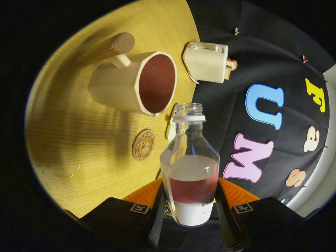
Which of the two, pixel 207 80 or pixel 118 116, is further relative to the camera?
pixel 207 80

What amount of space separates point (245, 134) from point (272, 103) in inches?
13.10

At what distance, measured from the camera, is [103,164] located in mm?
172

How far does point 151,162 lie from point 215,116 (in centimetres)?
53.3

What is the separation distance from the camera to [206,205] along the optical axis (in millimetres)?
92

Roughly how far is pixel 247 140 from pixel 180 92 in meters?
0.533

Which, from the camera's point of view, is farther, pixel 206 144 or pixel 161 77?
pixel 161 77

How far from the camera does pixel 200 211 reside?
0.090 meters

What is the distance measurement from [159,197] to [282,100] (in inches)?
37.07

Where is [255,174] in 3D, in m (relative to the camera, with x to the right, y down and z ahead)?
(0.575, 0.383, 0.542)

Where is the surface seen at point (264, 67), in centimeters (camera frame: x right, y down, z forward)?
(69.5, -54.6, 53.2)

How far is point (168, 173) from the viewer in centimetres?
9.4

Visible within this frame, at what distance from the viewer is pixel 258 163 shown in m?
0.543

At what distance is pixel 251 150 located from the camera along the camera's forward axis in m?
0.573

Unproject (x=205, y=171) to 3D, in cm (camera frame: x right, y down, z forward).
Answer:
(3.0, 4.5, 8.5)

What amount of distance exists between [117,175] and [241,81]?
86.3 centimetres

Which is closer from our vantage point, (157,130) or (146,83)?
(146,83)

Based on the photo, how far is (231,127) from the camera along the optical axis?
63.3 centimetres

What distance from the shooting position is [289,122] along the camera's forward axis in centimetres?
46.0

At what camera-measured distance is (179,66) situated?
0.397 meters

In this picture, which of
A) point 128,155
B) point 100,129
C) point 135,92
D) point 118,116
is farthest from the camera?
point 128,155

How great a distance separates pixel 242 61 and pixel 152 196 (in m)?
1.000

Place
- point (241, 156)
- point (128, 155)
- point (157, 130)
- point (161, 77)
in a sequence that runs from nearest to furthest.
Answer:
point (161, 77) → point (128, 155) → point (157, 130) → point (241, 156)
